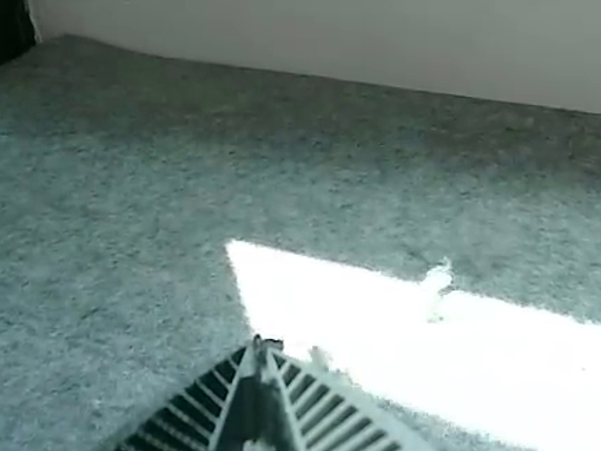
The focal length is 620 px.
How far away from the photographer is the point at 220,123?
17.51 inches

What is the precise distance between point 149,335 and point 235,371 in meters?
0.175

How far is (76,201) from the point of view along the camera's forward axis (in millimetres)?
375

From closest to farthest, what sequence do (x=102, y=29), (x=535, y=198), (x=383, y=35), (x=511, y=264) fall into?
(x=511, y=264), (x=535, y=198), (x=383, y=35), (x=102, y=29)

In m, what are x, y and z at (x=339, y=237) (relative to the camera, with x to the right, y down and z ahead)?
(0.021, 0.006, 0.338)

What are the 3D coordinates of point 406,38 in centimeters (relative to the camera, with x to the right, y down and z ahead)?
(7.6, -13.3, 45.3)

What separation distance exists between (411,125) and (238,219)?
14.9cm

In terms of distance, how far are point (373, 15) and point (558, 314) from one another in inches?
10.29

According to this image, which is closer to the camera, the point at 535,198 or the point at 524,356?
the point at 524,356

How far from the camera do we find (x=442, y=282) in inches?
12.02

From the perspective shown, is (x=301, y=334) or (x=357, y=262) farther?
(x=357, y=262)

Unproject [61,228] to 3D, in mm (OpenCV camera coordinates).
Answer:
(-136, 2, 355)

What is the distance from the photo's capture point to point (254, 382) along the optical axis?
0.122 meters

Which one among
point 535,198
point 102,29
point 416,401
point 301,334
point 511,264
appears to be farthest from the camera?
point 102,29

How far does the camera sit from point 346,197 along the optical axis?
367 mm

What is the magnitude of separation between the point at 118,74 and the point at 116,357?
0.310 m

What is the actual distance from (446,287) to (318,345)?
7.2cm

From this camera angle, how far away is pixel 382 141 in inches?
16.31

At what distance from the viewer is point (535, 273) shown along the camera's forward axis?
30.8cm

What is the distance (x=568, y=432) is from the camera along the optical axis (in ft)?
0.779

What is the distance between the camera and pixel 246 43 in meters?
0.505

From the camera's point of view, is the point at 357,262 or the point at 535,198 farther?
the point at 535,198

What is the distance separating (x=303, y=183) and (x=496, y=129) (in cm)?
14.0
